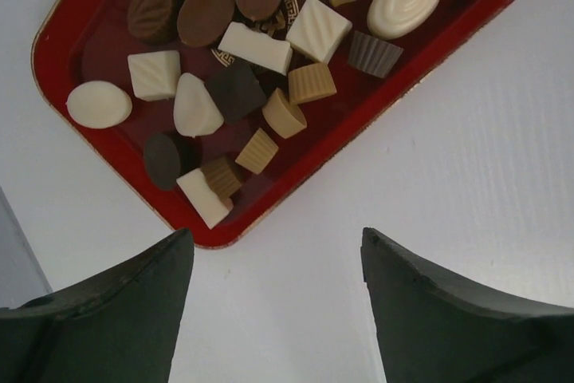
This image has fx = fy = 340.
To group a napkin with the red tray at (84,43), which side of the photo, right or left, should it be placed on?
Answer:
Left.
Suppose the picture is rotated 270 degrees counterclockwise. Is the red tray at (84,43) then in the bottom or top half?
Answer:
Top.
